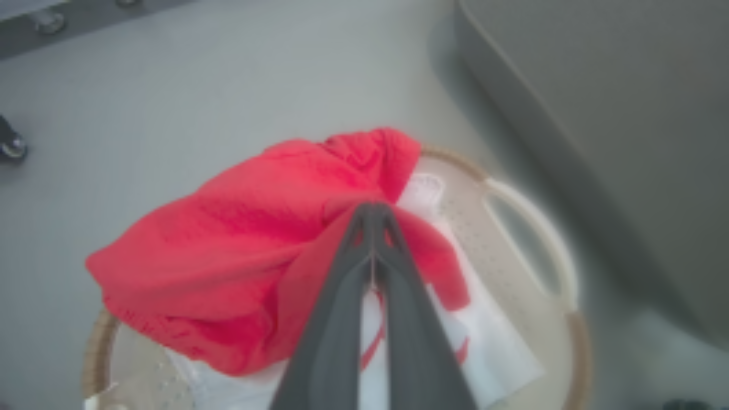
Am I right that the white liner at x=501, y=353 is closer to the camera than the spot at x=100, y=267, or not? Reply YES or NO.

NO

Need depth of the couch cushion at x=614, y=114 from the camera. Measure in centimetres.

about 25.0 cm

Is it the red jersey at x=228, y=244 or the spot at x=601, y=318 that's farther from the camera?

the spot at x=601, y=318

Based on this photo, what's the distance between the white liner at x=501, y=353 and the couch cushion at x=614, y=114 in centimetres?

about 24.2 cm

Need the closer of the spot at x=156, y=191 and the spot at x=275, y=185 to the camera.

the spot at x=275, y=185

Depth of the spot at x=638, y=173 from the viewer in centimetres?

about 25.3 cm

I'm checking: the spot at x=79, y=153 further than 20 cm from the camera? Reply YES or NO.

YES

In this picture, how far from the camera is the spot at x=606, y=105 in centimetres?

about 25.2 cm

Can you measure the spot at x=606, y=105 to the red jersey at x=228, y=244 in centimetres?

about 33.8 cm

